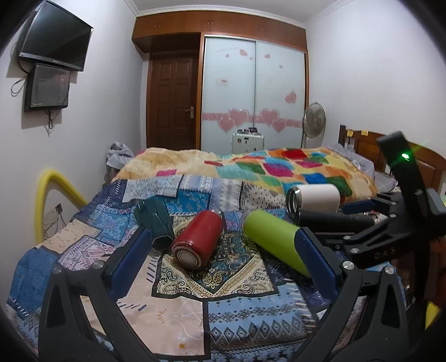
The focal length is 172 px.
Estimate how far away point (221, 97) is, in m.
2.043
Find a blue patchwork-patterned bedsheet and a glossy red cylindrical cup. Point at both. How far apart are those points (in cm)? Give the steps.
Blue patchwork-patterned bedsheet: pixel (246, 315), depth ≈ 15.9 cm
Glossy red cylindrical cup: pixel (199, 239), depth ≈ 24.1 cm
Offset across the image ≈ 9.8 cm
Depth offset = 24.1 - 15.9 = 8.2 cm
Total distance = √(offset across the image² + depth offset²) = √(9.8² + 8.2²) = 12.8 cm
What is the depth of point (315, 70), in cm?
177.9
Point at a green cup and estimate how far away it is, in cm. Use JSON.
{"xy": [274, 241], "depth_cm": 25.4}
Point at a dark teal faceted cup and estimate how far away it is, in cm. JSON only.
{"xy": [156, 223], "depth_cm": 28.0}
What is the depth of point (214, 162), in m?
0.829
